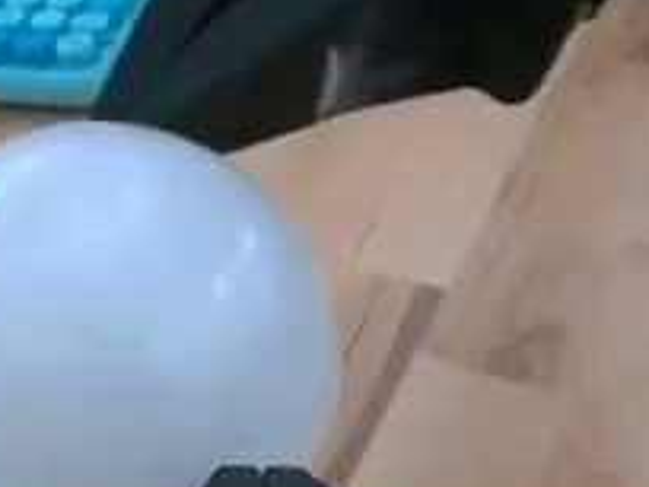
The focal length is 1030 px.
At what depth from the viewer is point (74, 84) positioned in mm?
404

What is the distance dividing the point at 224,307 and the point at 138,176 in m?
0.021

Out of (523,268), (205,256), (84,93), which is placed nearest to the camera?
(205,256)

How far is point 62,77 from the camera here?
1.328ft

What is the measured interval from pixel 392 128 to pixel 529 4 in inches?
9.06

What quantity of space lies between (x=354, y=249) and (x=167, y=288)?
232mm

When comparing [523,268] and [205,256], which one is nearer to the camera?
[205,256]

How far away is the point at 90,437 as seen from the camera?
0.384 ft

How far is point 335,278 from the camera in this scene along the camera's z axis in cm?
33.9

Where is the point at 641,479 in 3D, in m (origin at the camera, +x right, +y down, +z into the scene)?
(0.080, 0.061, 0.275)

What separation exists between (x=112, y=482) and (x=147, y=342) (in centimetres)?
1.7

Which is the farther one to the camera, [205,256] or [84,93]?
[84,93]

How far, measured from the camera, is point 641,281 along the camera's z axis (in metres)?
0.340

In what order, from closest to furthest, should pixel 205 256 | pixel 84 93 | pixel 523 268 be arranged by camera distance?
pixel 205 256 < pixel 523 268 < pixel 84 93

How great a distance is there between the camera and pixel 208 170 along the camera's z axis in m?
0.136

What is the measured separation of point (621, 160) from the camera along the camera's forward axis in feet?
1.299

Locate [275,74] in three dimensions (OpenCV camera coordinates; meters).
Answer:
(-0.008, -0.025, 0.158)

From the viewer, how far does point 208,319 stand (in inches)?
4.83

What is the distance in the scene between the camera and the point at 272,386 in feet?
0.413

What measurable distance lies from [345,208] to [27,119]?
0.143 m

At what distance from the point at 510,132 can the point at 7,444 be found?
32.0 centimetres

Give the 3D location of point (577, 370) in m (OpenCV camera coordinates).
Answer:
(0.071, 0.037, 0.307)
